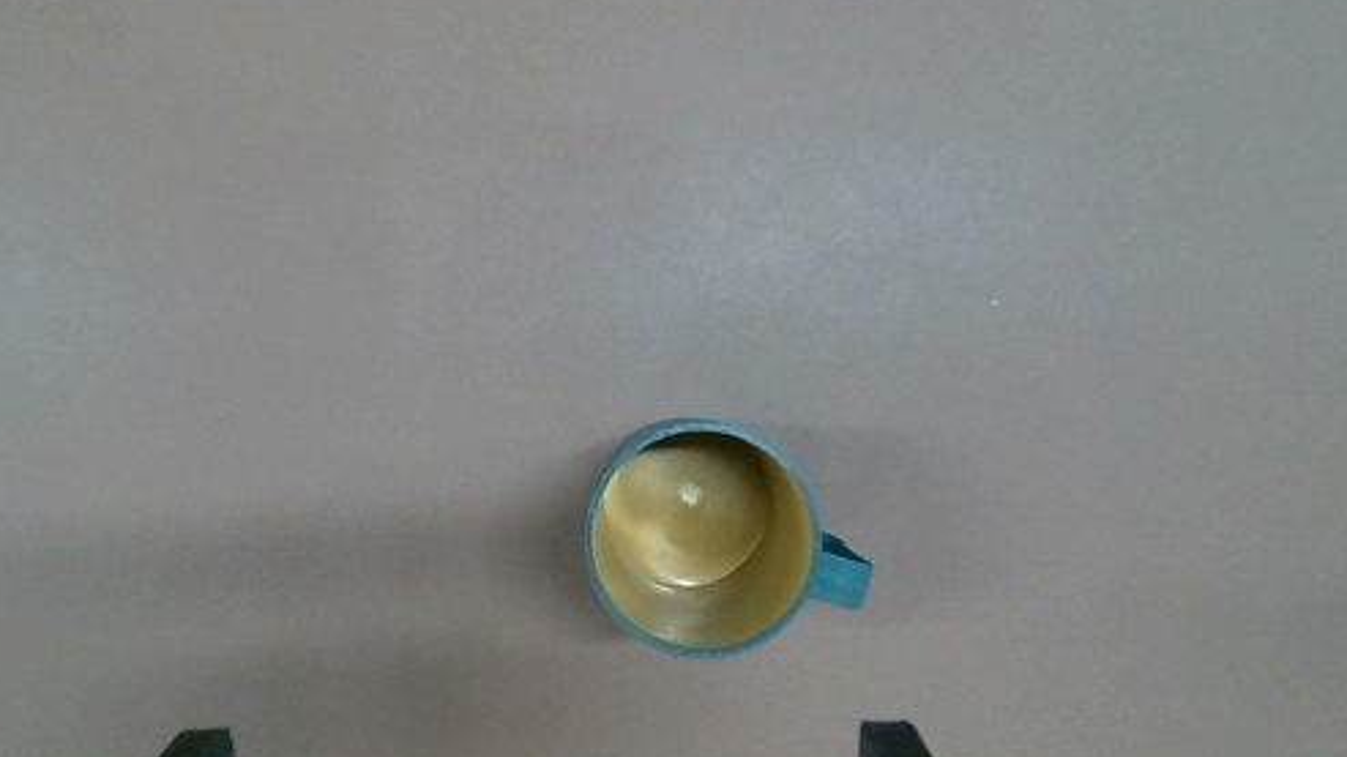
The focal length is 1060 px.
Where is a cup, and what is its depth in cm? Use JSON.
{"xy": [711, 547], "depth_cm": 46.0}
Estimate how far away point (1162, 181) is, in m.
0.458
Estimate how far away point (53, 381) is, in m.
0.468
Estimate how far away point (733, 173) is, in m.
0.462
